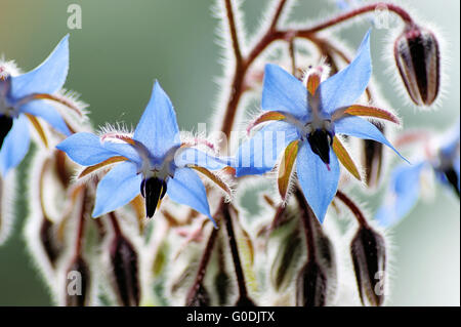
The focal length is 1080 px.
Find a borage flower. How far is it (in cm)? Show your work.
Location: (311, 128)
Edge pixels: (279, 190), (369, 32)
Span in pixels = sqrt((369 - 279)^2 + (190 - 32)^2) = 182 px
True span ≈ 2.6 cm
Distance from the camera = focal length * true span / span in pixels = 1080 * 2.6 / 182 = 15.4 cm
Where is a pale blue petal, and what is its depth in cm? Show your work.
Location: (347, 80)
Edge pixels: (325, 111), (370, 30)
Span in pixels = sqrt((370 - 325)^2 + (111 - 30)^2) = 93 px
True span ≈ 1.3 cm
Distance from the camera = focal length * true span / span in pixels = 1080 * 1.3 / 93 = 15.1 cm
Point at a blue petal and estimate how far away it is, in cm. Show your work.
Location: (93, 150)
Edge pixels: (56, 146), (136, 154)
Span in pixels = sqrt((136 - 56)^2 + (154 - 146)^2) = 80 px
True span ≈ 1.1 cm
Distance from the camera = focal length * true span / span in pixels = 1080 * 1.1 / 80 = 14.8 cm
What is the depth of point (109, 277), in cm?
17.2
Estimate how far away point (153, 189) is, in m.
0.15
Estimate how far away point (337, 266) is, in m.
0.17
